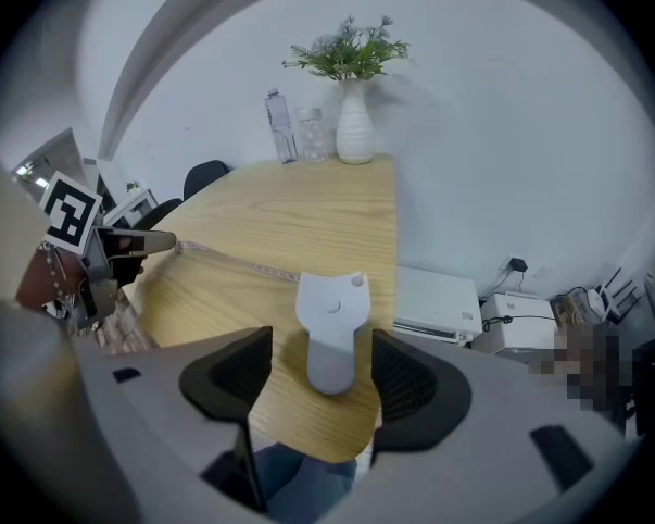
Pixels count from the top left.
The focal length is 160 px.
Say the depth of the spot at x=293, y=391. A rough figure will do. 9 centimeters.
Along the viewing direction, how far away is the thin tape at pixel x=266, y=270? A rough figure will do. 17 centimeters.
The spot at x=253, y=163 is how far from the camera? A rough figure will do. 55 centimeters.
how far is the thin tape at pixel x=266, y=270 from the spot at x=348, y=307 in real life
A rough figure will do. 10 centimeters.
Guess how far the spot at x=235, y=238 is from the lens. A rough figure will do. 21 centimeters.
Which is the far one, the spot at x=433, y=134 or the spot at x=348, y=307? The spot at x=433, y=134.
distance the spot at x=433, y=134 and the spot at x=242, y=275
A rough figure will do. 56 centimeters.
